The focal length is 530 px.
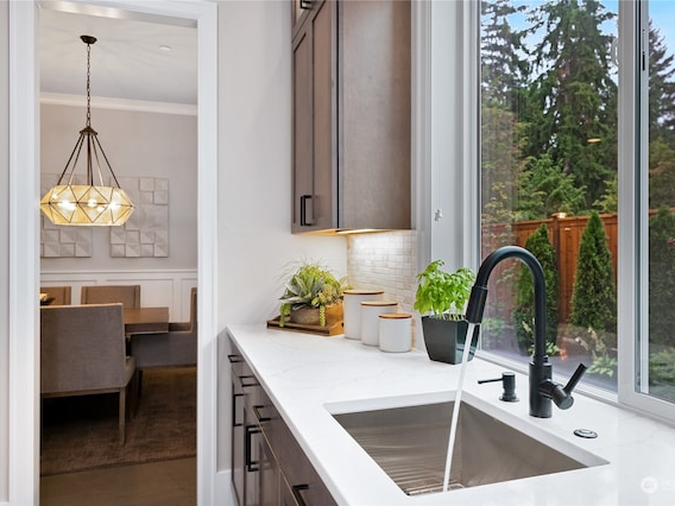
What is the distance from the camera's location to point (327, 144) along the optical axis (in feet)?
6.65

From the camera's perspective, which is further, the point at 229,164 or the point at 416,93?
the point at 229,164

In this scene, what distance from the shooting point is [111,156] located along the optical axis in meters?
5.37

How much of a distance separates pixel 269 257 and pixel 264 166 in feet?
1.42

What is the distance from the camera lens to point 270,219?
255 centimetres

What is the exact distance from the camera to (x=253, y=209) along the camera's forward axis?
8.28 ft

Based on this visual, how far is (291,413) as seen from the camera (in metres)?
1.16

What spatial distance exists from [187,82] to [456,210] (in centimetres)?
363

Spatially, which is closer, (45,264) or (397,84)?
(397,84)

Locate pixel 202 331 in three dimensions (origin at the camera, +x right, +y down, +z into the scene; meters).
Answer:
(-0.62, 0.36, 2.43)

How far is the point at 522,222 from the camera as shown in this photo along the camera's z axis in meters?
1.70

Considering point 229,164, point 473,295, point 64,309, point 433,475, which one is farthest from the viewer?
point 64,309

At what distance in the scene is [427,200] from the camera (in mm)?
1988

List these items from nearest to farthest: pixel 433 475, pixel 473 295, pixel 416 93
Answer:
pixel 473 295 < pixel 433 475 < pixel 416 93

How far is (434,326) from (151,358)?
2.95 metres

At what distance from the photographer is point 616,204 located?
1336 mm

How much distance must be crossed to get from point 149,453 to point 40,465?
1.86 feet

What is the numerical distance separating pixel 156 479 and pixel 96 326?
1.00 meters

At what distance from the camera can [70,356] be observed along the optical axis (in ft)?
10.7

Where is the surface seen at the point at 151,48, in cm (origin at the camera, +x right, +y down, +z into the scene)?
(-139, -154, 400)

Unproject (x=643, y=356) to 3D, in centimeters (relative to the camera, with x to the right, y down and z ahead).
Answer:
(71, 24, 122)

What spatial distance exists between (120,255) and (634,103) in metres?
5.07

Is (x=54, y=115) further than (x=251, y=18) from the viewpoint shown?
Yes
